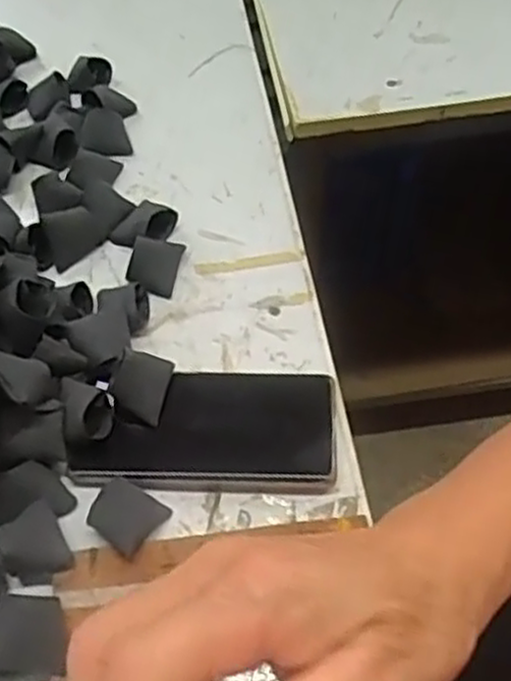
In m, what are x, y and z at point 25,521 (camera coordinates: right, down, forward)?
(-0.129, 0.101, 0.445)

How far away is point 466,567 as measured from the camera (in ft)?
0.80

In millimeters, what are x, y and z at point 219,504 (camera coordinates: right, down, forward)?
(-22, 96, 471)

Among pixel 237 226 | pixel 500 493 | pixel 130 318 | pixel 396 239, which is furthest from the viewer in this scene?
pixel 396 239

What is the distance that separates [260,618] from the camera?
203 millimetres

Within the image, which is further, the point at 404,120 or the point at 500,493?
the point at 404,120

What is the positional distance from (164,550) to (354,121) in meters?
0.38

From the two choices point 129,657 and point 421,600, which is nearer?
point 129,657

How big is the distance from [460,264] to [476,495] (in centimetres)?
79.5

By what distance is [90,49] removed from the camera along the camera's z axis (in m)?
0.70

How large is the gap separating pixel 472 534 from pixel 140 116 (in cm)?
49.2

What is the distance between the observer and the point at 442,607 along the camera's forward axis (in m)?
0.23

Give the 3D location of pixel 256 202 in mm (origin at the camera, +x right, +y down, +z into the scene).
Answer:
(0, -107, 592)

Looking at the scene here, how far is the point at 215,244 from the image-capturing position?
57.4 cm

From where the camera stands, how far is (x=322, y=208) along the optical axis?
0.94 meters

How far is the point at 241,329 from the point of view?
0.54 m

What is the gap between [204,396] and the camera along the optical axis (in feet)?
1.63

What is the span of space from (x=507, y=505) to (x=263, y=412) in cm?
23.5

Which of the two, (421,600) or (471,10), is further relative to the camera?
(471,10)

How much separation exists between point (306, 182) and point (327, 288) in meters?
0.21

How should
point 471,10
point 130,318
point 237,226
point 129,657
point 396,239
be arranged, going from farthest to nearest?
point 396,239
point 471,10
point 237,226
point 130,318
point 129,657

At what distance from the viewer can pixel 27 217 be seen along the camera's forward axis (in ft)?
1.96

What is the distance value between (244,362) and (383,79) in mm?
300
